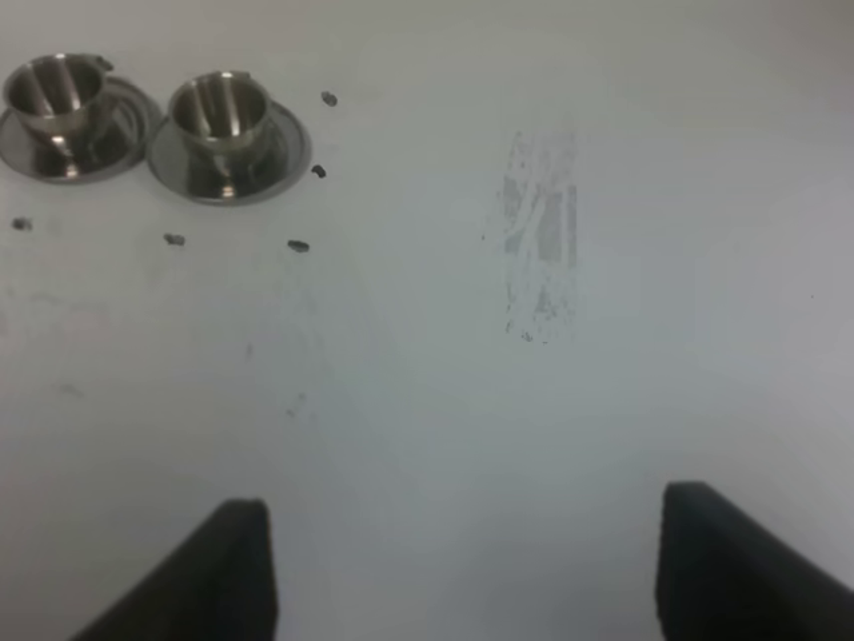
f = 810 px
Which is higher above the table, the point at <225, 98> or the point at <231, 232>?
point at <225, 98>
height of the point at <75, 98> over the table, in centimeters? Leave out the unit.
1.7
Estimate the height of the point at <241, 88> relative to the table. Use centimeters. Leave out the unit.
3.5
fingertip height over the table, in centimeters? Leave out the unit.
23.5
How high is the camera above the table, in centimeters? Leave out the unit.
34.9
